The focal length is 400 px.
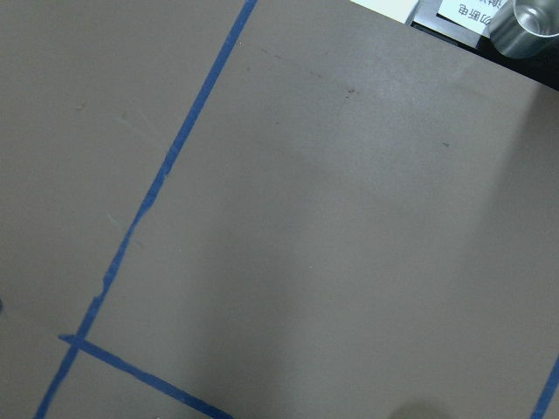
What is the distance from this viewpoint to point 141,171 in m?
0.381

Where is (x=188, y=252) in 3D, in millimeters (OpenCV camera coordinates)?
(-86, 41, 375)

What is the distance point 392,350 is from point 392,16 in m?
0.312

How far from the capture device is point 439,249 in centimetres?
36.4

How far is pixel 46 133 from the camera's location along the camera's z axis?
388mm

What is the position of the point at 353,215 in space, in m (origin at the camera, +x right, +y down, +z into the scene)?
(0.066, 0.006, 0.369)

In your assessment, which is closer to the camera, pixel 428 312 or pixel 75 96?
pixel 428 312

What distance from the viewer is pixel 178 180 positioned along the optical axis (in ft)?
1.244

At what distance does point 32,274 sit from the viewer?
1.251 ft

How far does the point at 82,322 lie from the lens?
376mm

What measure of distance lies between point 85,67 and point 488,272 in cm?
42.3

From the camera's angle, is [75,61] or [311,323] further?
[75,61]

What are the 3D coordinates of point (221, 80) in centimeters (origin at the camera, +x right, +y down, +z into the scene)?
(-5.6, -12.1, 38.2)

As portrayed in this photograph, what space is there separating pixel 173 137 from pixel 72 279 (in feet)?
0.537

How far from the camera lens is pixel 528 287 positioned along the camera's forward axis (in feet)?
1.176

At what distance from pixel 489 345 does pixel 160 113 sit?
367 millimetres

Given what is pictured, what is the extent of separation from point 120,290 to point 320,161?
0.222 metres

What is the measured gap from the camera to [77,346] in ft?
1.232

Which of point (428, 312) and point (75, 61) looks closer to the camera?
point (428, 312)

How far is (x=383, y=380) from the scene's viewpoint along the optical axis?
0.361 meters
